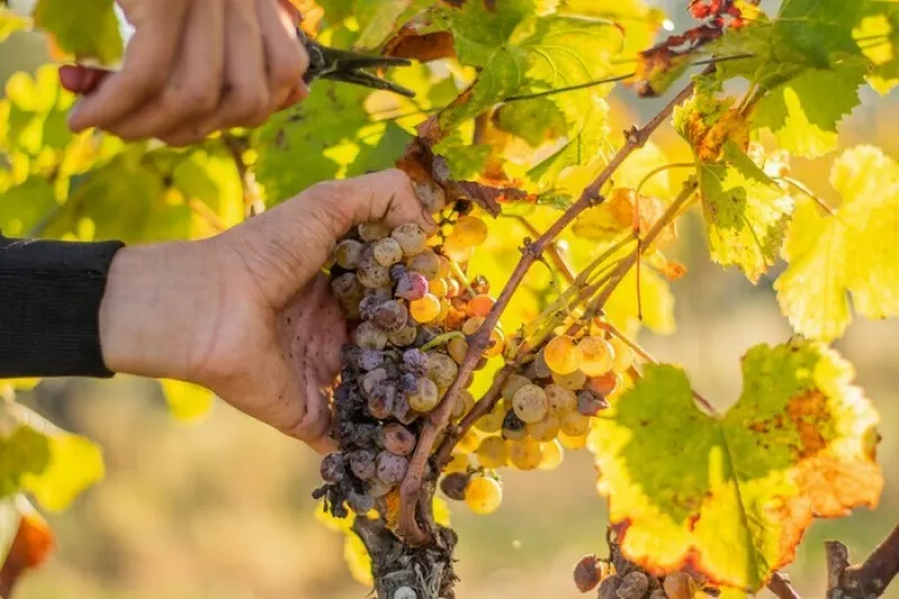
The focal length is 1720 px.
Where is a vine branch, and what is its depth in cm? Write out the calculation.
Position in the image: (496, 311)
Edge pixels: (398, 531), (711, 65)
Size in pixels = √((711 - 398)² + (531 - 65)²) = 561 px
True size ≈ 26.1 cm
Distance from the camera = focal length · true size / size in pixels = 1720 · 26.1 / 561 = 80.0 cm
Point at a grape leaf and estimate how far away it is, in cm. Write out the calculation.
Position in the image: (736, 464)
Edge pixels: (610, 507), (875, 417)
Size in pixels = √((875 - 610)² + (507 - 417)²) = 280 px
True size ≈ 12.6 cm
Distance from the camera = focal length · true size / size in pixels = 1720 · 12.6 / 280 = 77.4 cm
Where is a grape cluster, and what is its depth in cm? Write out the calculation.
Position in the image: (398, 351)
Edge pixels: (357, 513), (452, 220)
Size in pixels = √((452 - 357)² + (513 - 220)²) = 308 px
True size ≈ 14.6 cm
Distance from the camera = focal length · true size / size in pixels = 1720 · 14.6 / 308 = 81.5 cm
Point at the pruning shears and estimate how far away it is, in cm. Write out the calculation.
Position in the image: (319, 67)
Edge pixels: (83, 67), (410, 64)
Size in pixels = √((410 - 83)² + (67 - 64)²) = 327 px
True size ≈ 16.4 cm
Distance from the camera = focal length · true size / size in pixels = 1720 · 16.4 / 327 = 86.3 cm
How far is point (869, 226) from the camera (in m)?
0.843
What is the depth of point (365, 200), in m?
0.842
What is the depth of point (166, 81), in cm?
76.7
